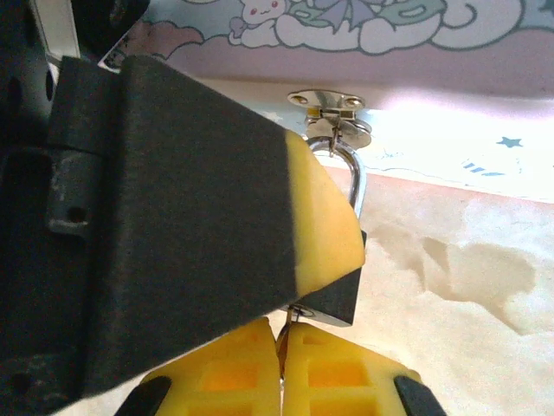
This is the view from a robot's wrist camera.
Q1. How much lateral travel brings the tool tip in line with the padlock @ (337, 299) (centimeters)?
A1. Probably 1.6 centimeters right.

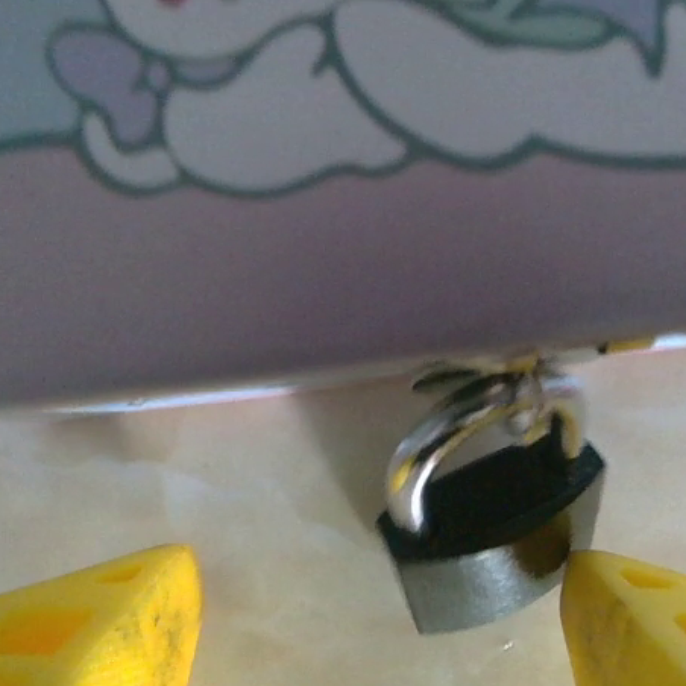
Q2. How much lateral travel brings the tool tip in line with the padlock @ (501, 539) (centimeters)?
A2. Probably 1.5 centimeters right.

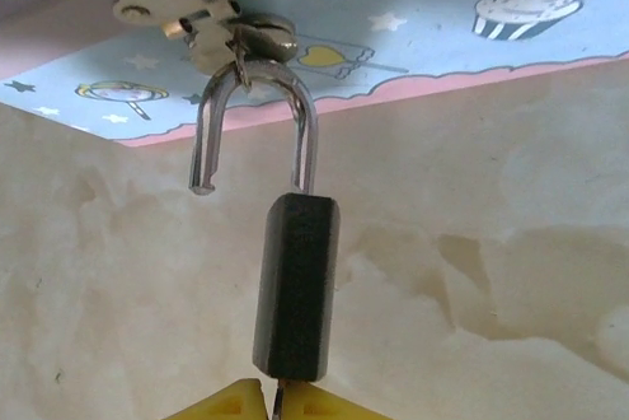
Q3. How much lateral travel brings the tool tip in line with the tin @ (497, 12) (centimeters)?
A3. Probably 4.0 centimeters right.

